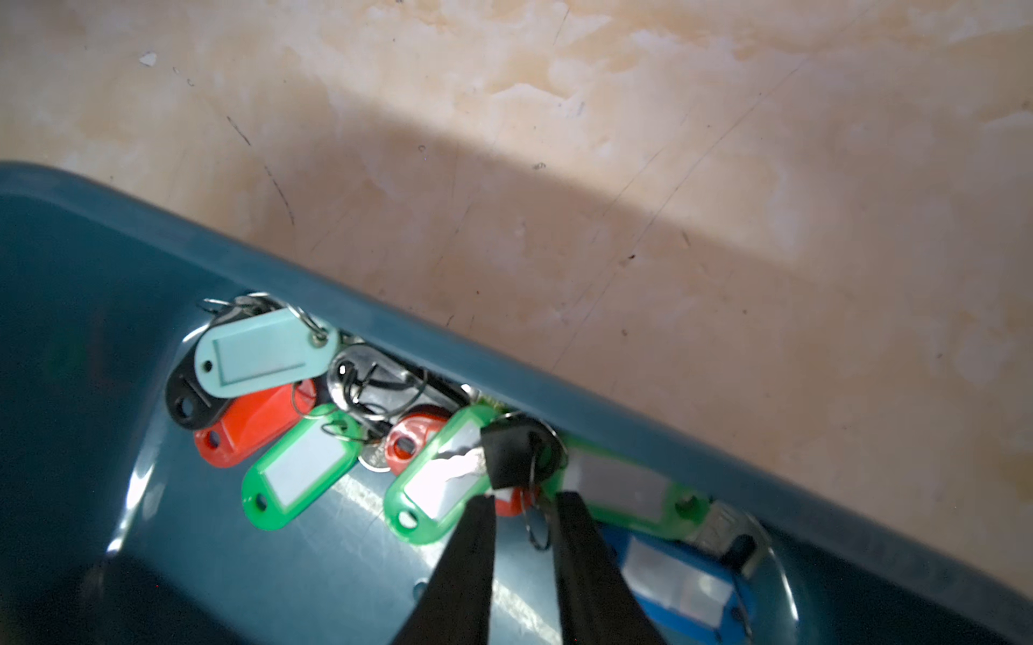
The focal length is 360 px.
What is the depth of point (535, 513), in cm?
11.4
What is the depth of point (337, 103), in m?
0.13
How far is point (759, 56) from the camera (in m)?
0.12
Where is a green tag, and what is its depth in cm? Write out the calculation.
Location: (310, 458)
Endpoints: (247, 515), (353, 419)
Size in pixels = √((353 − 247)² + (515 − 419)²) = 143 px
Actual size ≈ 4.9 cm
Distance = focal length × actual size ÷ size in pixels = 360 × 4.9 ÷ 143 = 12.3 cm
